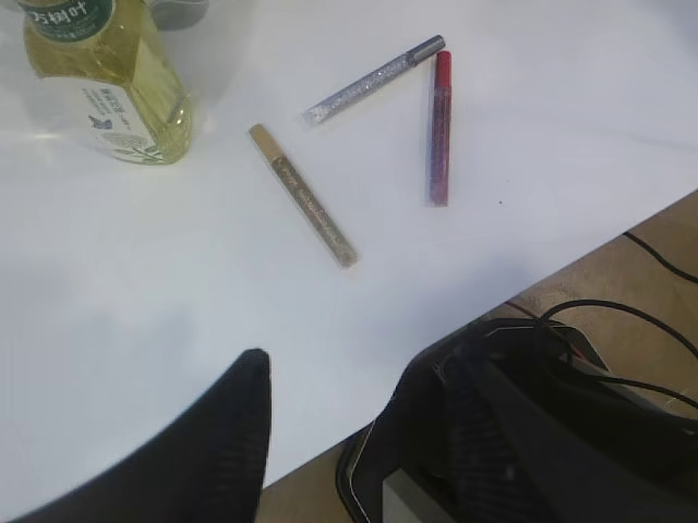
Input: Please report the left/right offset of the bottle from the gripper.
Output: 132mm left
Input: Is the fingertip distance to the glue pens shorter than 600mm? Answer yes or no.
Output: yes
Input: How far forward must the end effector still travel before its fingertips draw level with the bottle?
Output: 198mm
